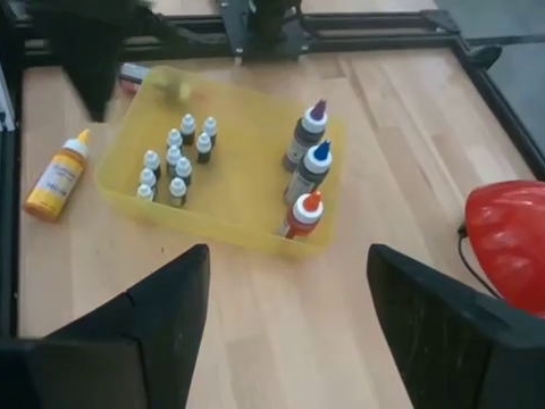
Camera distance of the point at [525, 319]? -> 7 cm
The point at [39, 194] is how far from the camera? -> 38 cm
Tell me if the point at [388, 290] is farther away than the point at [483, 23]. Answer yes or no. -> no
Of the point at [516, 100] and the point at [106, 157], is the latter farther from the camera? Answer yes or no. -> no
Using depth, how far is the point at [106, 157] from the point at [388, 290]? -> 37 cm
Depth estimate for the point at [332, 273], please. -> 44 cm
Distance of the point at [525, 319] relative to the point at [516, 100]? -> 241 cm
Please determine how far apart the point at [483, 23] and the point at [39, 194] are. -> 276 cm
